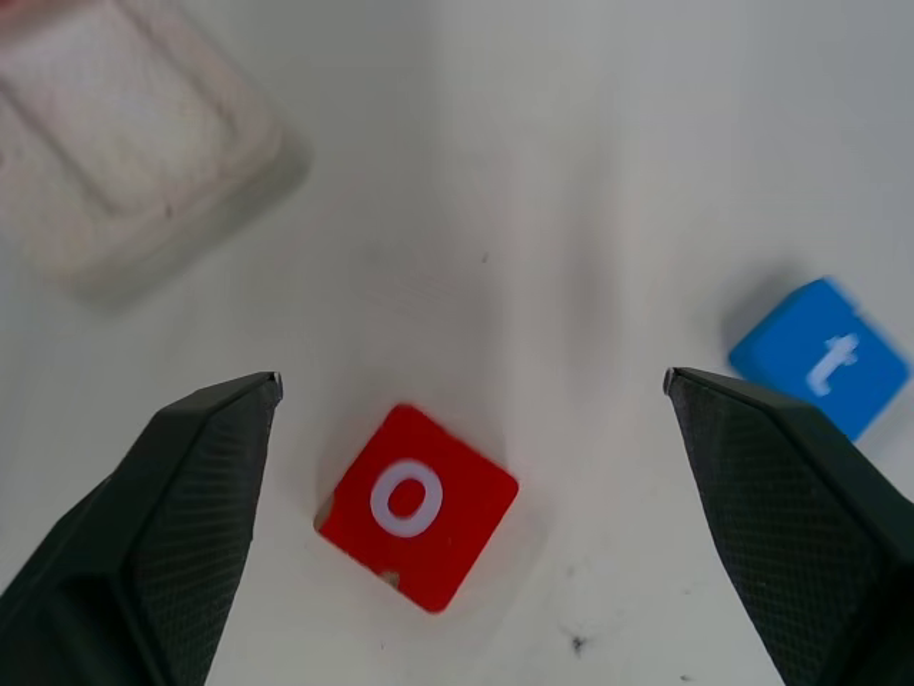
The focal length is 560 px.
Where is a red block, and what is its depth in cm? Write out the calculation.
Position in the image: (420, 500)
Edges: (374, 570), (462, 444)
Span in the image = sqrt((462 - 374)**2 + (570 - 444)**2) = 154 px
Real span ~ 3.1 cm
Depth = focal length * real span / span in the image = 560 * 3.1 / 154 = 11.3 cm
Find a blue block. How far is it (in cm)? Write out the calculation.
Position in the image: (814, 350)
Edges: (771, 312), (875, 417)
Span in the image = sqrt((875 - 771)**2 + (417 - 312)**2) = 148 px
Real span ~ 3.2 cm
Depth = focal length * real span / span in the image = 560 * 3.2 / 148 = 12.1 cm
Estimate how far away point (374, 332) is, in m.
0.129
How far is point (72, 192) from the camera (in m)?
0.126
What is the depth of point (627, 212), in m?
0.145
